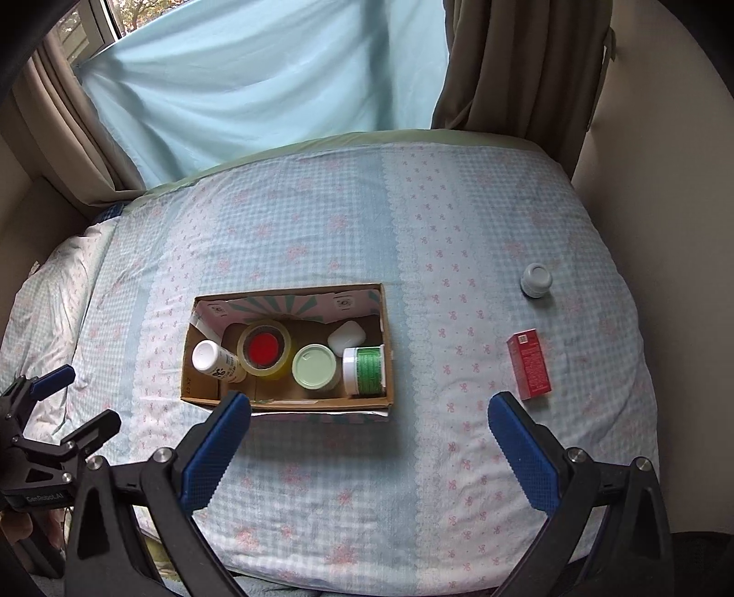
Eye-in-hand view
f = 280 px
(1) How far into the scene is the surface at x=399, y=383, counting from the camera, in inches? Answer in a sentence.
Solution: The surface at x=399, y=383 lies at roughly 16.8 in from the camera.
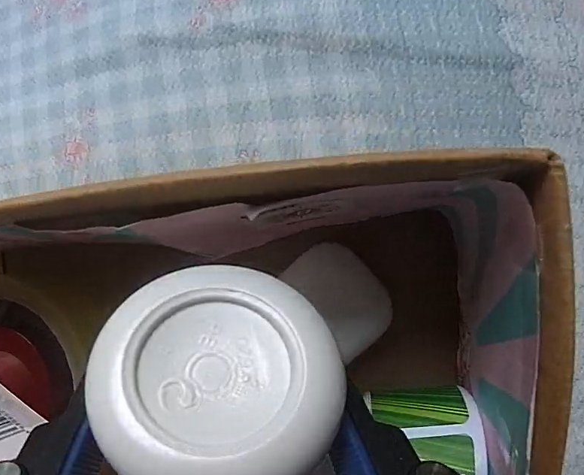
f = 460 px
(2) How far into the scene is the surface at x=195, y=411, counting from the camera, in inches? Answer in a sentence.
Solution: The surface at x=195, y=411 lies at roughly 3.0 in from the camera.
